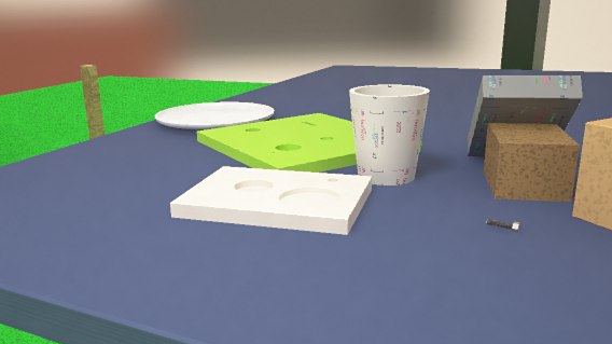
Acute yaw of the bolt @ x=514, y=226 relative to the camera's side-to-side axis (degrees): 32
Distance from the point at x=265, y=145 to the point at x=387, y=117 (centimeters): 16
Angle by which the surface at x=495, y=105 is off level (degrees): 42
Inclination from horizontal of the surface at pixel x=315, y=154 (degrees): 1
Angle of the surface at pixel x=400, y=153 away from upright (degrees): 7
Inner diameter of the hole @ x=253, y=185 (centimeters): 3
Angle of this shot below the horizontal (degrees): 17
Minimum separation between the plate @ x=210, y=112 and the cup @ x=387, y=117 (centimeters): 22
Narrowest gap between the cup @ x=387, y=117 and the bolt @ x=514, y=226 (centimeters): 10
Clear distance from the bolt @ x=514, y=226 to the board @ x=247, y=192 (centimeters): 9
